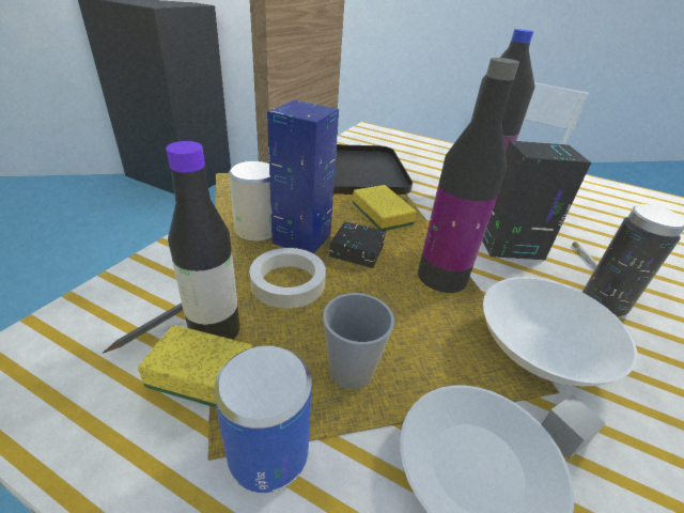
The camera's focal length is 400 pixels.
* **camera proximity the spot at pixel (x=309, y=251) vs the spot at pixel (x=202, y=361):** spot at pixel (x=202, y=361)
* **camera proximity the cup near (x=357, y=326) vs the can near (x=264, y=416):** can
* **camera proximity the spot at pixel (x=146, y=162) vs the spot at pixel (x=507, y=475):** spot at pixel (x=507, y=475)
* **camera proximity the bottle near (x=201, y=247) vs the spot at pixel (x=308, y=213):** bottle near (x=201, y=247)
